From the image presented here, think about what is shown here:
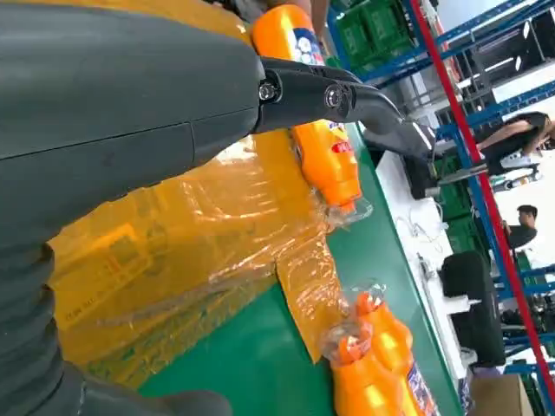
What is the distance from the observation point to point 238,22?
1.607 feet

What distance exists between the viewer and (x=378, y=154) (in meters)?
0.902

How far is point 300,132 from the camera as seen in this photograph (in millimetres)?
491

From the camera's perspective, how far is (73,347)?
0.700ft

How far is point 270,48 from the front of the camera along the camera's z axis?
1.572 ft

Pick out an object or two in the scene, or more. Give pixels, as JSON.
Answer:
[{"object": "sheet", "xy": [186, 251]}, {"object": "bottle", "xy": [327, 152]}]

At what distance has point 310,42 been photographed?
0.480m

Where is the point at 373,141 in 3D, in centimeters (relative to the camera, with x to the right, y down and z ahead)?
(21.6, -14.9, 82.2)

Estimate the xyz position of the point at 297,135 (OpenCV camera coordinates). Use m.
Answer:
(0.028, -0.096, 0.496)

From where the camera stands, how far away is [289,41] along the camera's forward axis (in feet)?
1.538

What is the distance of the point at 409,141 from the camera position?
2.826ft
